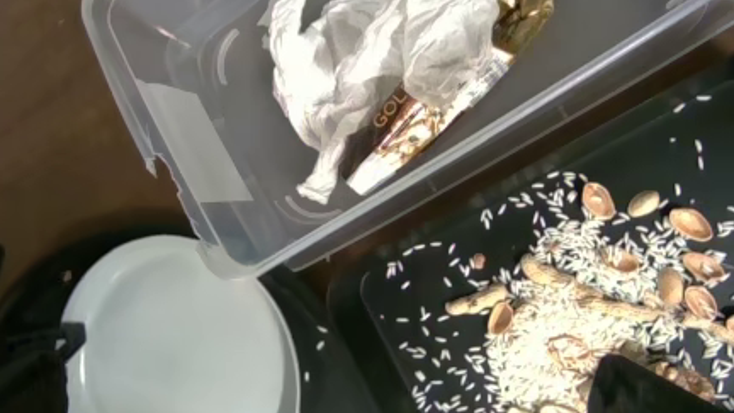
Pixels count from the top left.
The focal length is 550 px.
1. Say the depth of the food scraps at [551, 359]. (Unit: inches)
The camera is 12.7 in from the food scraps at [551, 359].
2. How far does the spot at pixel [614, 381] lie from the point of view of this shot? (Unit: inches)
Close to 3.6 in.
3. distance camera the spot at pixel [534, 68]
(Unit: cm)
That's 32.6 cm.
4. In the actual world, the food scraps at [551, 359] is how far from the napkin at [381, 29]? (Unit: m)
About 0.211 m.
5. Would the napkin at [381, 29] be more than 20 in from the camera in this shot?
No.
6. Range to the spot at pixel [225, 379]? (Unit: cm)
It's roughly 37.0 cm from the lens.
